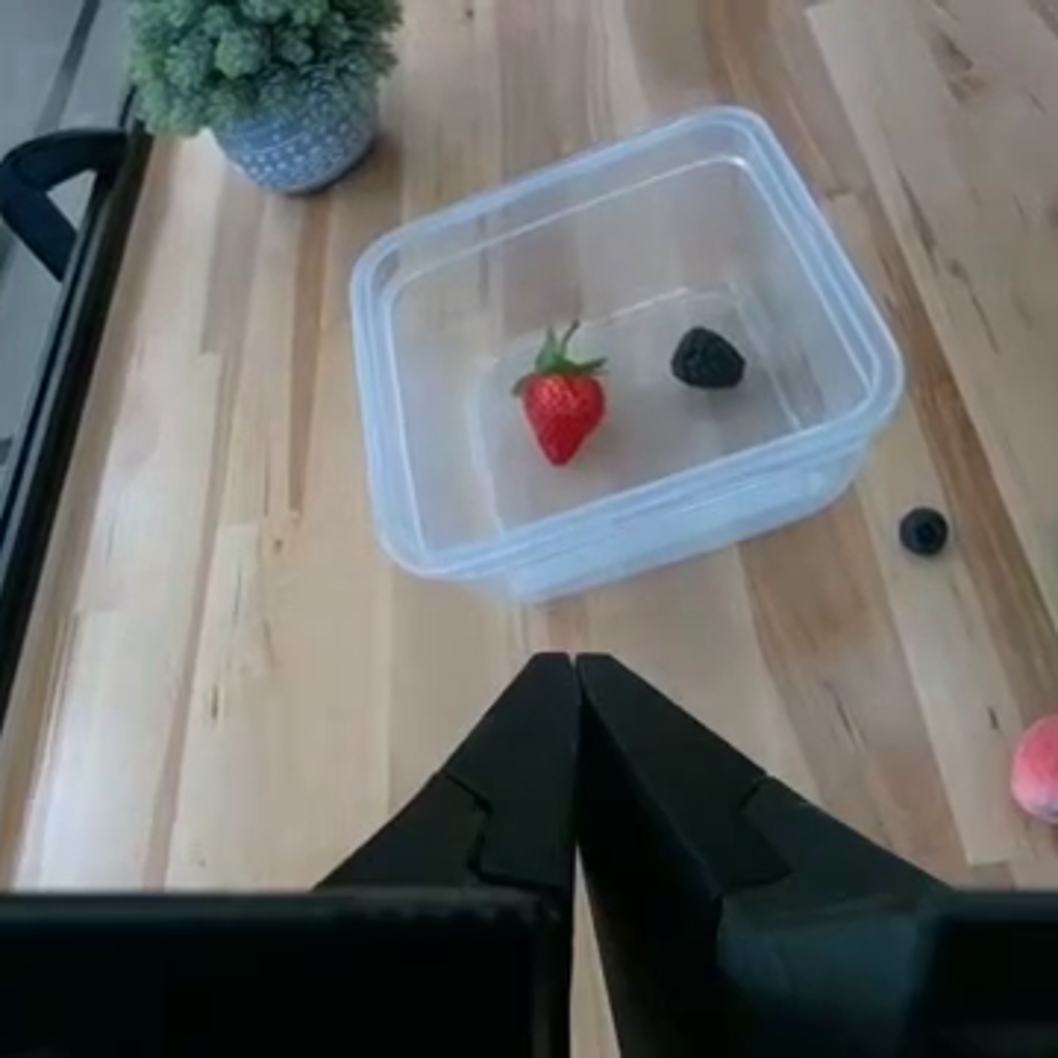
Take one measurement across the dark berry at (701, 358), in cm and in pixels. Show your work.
True size: about 2.8 cm
Endpoints: (676, 346), (742, 379)
Size in the image = sqrt((742 - 676)^2 + (379 - 346)^2) = 74 px
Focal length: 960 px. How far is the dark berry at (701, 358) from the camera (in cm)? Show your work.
Depth = focal length * true size / size in the image = 960 * 2.8 / 74 = 36.3 cm
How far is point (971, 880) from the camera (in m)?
0.257
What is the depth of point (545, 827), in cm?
6.6
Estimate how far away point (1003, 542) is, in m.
0.301
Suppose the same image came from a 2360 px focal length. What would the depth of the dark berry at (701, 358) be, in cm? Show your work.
Depth = focal length * true size / size in the image = 2360 * 2.8 / 74 = 89.3 cm
